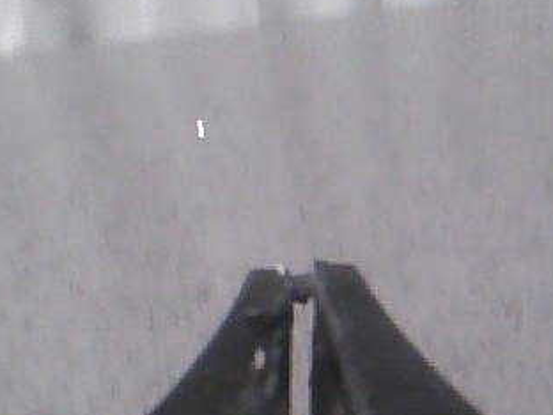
> Find the distance between point (89, 320) and point (431, 380). [inches] Number only.
9.7
> What's the difference between how far point (185, 180) is and how far point (431, 380) is from the camera (inches)? Number only.
13.1
> what depth is point (89, 194) at
[inches] Number only.
16.4
> Which of the two, point (89, 320) or point (451, 148), is further from the camera?
point (451, 148)
> How far is point (105, 256) to point (89, 194) (inches)? Number only.
2.6
